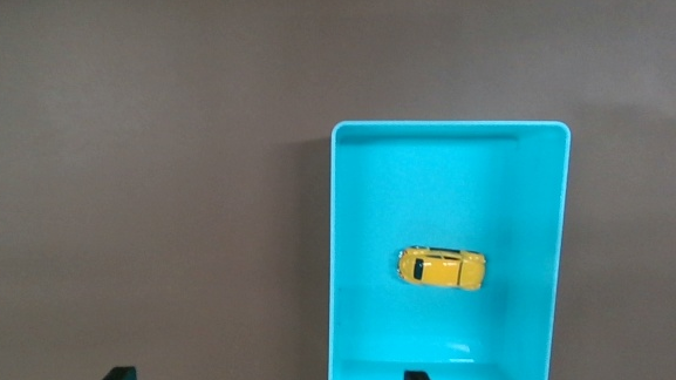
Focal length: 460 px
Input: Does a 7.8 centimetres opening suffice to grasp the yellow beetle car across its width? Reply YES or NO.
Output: YES
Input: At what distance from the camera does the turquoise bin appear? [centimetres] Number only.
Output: 56.5
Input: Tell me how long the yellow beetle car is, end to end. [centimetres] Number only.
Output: 10.5
